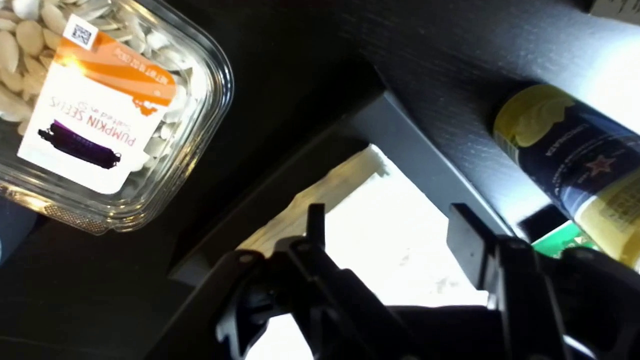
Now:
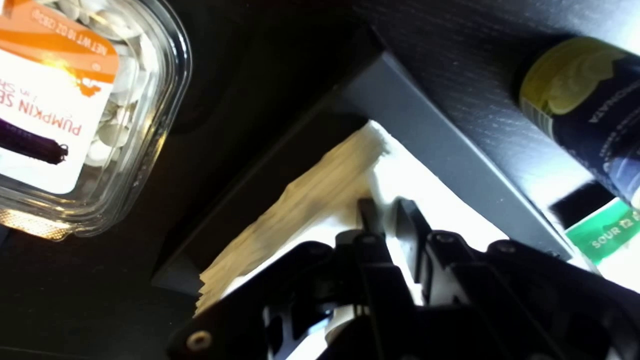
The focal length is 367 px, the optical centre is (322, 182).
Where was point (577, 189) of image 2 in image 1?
[541, 209]
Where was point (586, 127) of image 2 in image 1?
[543, 158]
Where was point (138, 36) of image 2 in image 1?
[190, 68]
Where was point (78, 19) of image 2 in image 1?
[142, 53]
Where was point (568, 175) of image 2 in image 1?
[533, 196]
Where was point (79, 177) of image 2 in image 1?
[125, 180]
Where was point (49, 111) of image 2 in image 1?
[111, 125]
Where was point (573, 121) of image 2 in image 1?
[534, 153]
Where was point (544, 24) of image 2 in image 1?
[514, 72]
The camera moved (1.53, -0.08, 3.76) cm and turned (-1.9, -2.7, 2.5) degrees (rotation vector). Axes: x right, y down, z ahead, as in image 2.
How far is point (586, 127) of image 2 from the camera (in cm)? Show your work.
Same point in image 1: (543, 158)
Lens distortion: small
With the camera's turn undone = (543, 158) rotated by (1.9, 2.7, -2.5) degrees = (566, 134)
Parallax in x = 566 − 586 = -20 px
Pixels from centre = 566 − 322 = 244 px
Depth = (focal length × move right − pixels from centre × move ahead) / parallax = (367 × 1.53 − 244 × 3.76) / (-20) = (561.51 − 917.44) / (-20) = -355.93 / (-20) = 17.8 cm
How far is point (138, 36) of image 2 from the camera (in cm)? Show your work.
Same point in image 1: (190, 68)
Lens distortion: small
With the camera's turn undone = (190, 68) rotated by (1.9, 2.7, -2.5) degrees = (203, 62)
Parallax in x = 203 − 138 = 65 px
Pixels from centre = 203 − 322 = -119 px
Depth = (focal length × move right − pixels from centre × move ahead) / parallax = (367 × 1.53 − (-119) × 3.76) / 65 = (561.51 − (-447.44)) / 65 = 1008.95 / 65 = 15.5 cm
